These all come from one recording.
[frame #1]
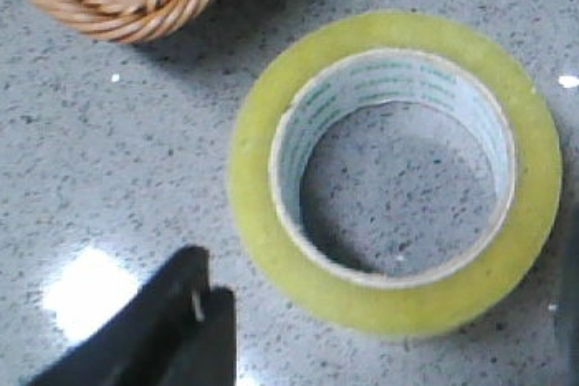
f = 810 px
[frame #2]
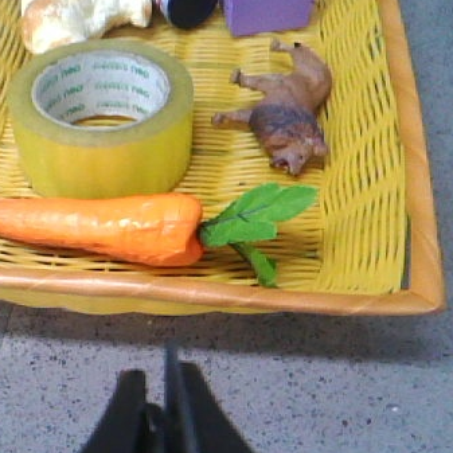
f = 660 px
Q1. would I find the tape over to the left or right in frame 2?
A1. left

